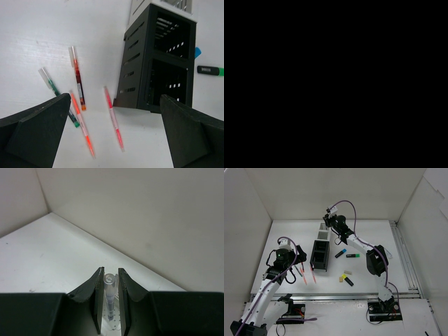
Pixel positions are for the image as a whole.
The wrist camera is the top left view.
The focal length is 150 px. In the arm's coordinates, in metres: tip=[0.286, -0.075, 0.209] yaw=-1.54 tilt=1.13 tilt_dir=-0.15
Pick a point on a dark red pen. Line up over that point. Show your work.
Dark red pen: pixel (77, 81)
Where the gripper would land: (87, 104)
Gap right in the image: about -0.023 m
Gap up in the image: about 0.049 m
Image right, in the arm's axes = (cos(yaw), sin(yaw)) = (cos(-1.54), sin(-1.54)) = (0.031, -1.000)
Image up, in the arm's axes = (-sin(yaw), cos(yaw)) = (1.000, 0.031)
Move = gap right * image right + gap up * image up = -0.023 * (0.031, -1.000) + 0.049 * (1.000, 0.031) = (0.048, 0.025) m
Goal = tip + move = (0.286, -0.075) + (0.048, 0.025) = (0.334, -0.050) m
Length of the move = sqrt(0.048^2 + 0.025^2) = 0.054 m
Lined up to begin with (within 0.02 m)? 0.054 >= 0.02, so no
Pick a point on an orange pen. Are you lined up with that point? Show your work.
Orange pen: pixel (82, 125)
Where the gripper would land: (87, 104)
Gap right in the image: about -0.009 m
Gap up in the image: about -0.043 m
Image right, in the arm's axes = (cos(yaw), sin(yaw)) = (cos(-1.54), sin(-1.54)) = (0.031, -1.000)
Image up, in the arm's axes = (-sin(yaw), cos(yaw)) = (1.000, 0.031)
Move = gap right * image right + gap up * image up = -0.009 * (0.031, -1.000) + (-0.043) * (1.000, 0.031) = (-0.043, 0.008) m
Goal = tip + move = (0.286, -0.075) + (-0.043, 0.008) = (0.243, -0.067) m
Length of the move = sqrt((-0.043)^2 + 0.008^2) = 0.044 m
Lined up (within 0.02 m)? 0.044 >= 0.02, so no
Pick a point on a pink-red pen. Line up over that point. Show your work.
Pink-red pen: pixel (113, 119)
Where the gripper would land: (87, 104)
Gap right in the image: about 0.060 m
Gap up in the image: about -0.032 m
Image right, in the arm's axes = (cos(yaw), sin(yaw)) = (cos(-1.54), sin(-1.54)) = (0.031, -1.000)
Image up, in the arm's axes = (-sin(yaw), cos(yaw)) = (1.000, 0.031)
Move = gap right * image right + gap up * image up = 0.060 * (0.031, -1.000) + (-0.032) * (1.000, 0.031) = (-0.030, -0.061) m
Goal = tip + move = (0.286, -0.075) + (-0.030, -0.061) = (0.256, -0.136) m
Length of the move = sqrt((-0.030)^2 + (-0.061)^2) = 0.068 m
Lined up to begin with (within 0.02 m)? 0.068 >= 0.02, so no
